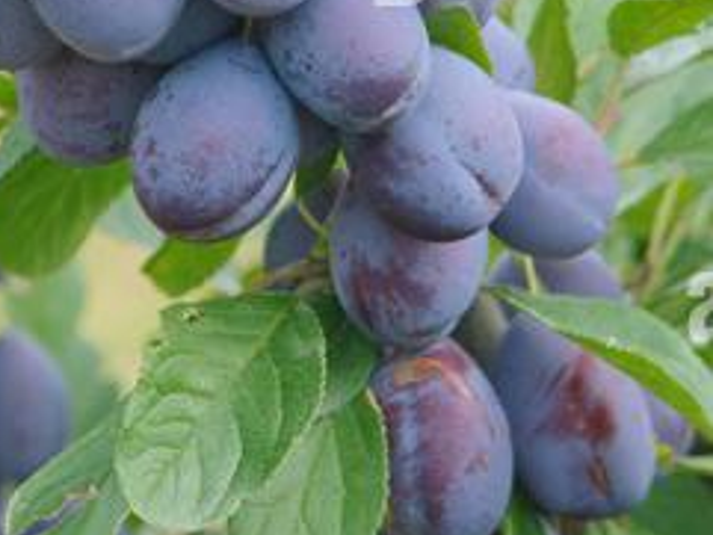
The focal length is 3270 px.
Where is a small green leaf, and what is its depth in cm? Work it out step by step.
Position in the image: (220, 406)
Endpoints: (143, 518), (294, 300)
Size in pixels = sqrt((294 - 143)^2 + (518 - 300)^2) = 265 px
Physical size: about 5.0 cm
Depth = focal length * physical size / size in pixels = 3270 * 5.0 / 265 = 61.7 cm
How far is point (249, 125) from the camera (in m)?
0.598
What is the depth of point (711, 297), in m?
0.745
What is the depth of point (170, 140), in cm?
59.6
